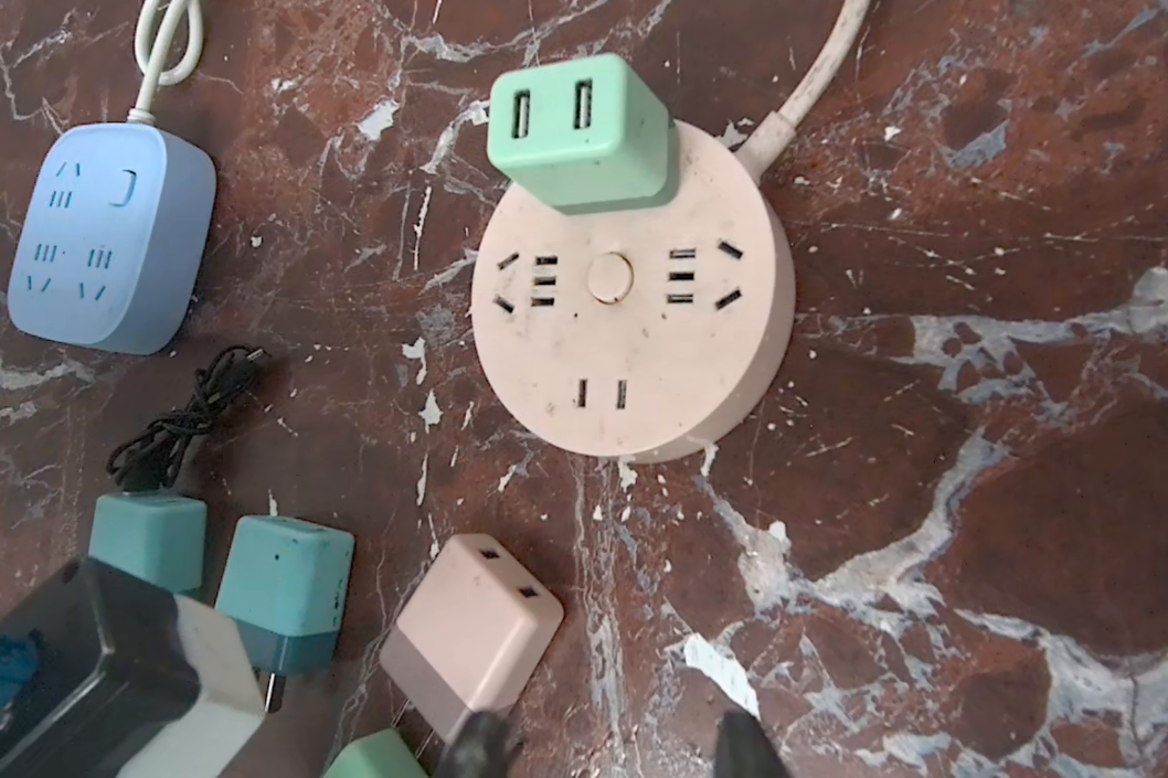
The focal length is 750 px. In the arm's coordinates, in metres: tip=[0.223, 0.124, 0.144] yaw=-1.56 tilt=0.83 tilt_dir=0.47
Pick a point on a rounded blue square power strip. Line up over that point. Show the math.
Rounded blue square power strip: at (113, 249)
Where the gripper would land: (799, 621)
Offset right in the picture ~ -0.284 m
Offset up in the picture ~ 0.136 m
Picture right, in the arm's axes = (cos(yaw), sin(yaw)) = (cos(-1.56), sin(-1.56)) = (0.011, -1.000)
Picture up, in the arm's axes = (-sin(yaw), cos(yaw)) = (1.000, 0.011)
Move = offset right * picture right + offset up * picture up = -0.284 * (0.011, -1.000) + 0.136 * (1.000, 0.011) = (0.133, 0.285) m
Goal = tip + move = (0.223, 0.124) + (0.133, 0.285) = (0.356, 0.409) m
Length of the move = sqrt(0.133**2 + 0.285**2) = 0.315 m
Lined up before moving (within 0.02 m)? 0.315 >= 0.02, so no
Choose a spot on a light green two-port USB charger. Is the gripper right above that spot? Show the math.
Light green two-port USB charger: at (576, 128)
Where the gripper would land: (799, 621)
Offset right in the picture ~ -0.034 m
Offset up in the picture ~ 0.116 m
Picture right, in the arm's axes = (cos(yaw), sin(yaw)) = (cos(-1.56), sin(-1.56)) = (0.011, -1.000)
Picture up, in the arm's axes = (-sin(yaw), cos(yaw)) = (1.000, 0.011)
Move = offset right * picture right + offset up * picture up = -0.034 * (0.011, -1.000) + 0.116 * (1.000, 0.011) = (0.116, 0.035) m
Goal = tip + move = (0.223, 0.124) + (0.116, 0.035) = (0.339, 0.159) m
Length of the move = sqrt(0.116**2 + 0.035**2) = 0.121 m
Lined up (within 0.02 m)? 0.121 >= 0.02, so no
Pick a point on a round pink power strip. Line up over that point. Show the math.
Round pink power strip: at (629, 340)
Where the gripper would land: (799, 621)
Offset right in the picture ~ -0.039 m
Offset up in the picture ~ 0.074 m
Picture right, in the arm's axes = (cos(yaw), sin(yaw)) = (cos(-1.56), sin(-1.56)) = (0.011, -1.000)
Picture up, in the arm's axes = (-sin(yaw), cos(yaw)) = (1.000, 0.011)
Move = offset right * picture right + offset up * picture up = -0.039 * (0.011, -1.000) + 0.074 * (1.000, 0.011) = (0.074, 0.040) m
Goal = tip + move = (0.223, 0.124) + (0.074, 0.040) = (0.297, 0.164) m
Length of the move = sqrt(0.074**2 + 0.040**2) = 0.084 m
Lined up before moving (within 0.02 m)? 0.084 >= 0.02, so no
